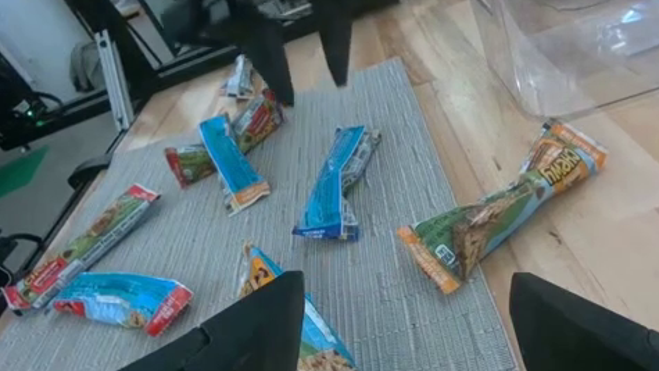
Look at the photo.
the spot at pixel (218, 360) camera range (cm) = 6
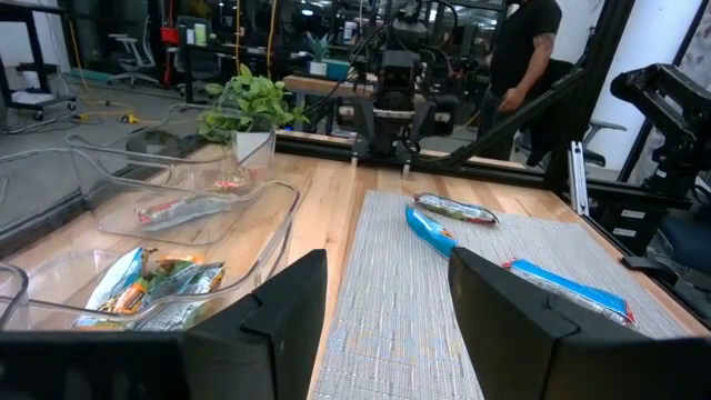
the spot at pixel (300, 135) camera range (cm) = 82
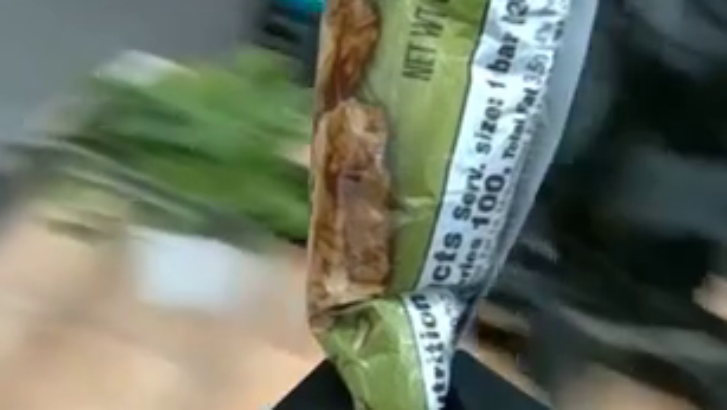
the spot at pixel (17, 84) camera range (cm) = 221
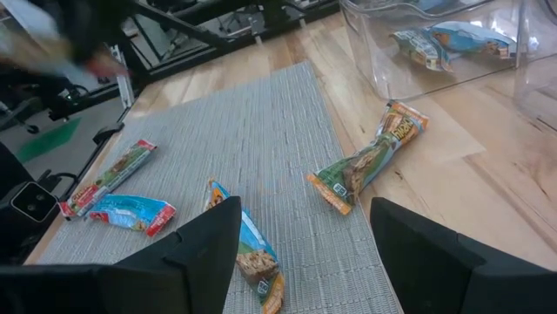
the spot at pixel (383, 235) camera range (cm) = 9
